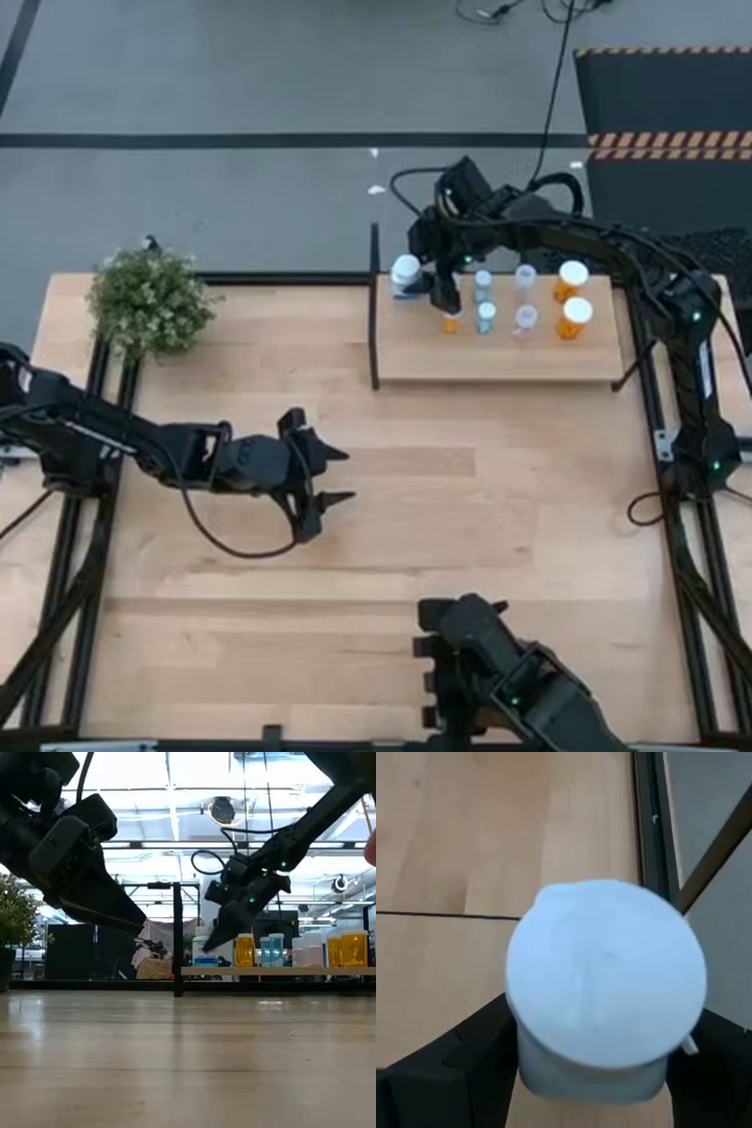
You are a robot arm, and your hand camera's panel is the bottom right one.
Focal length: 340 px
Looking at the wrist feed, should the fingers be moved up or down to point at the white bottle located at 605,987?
up
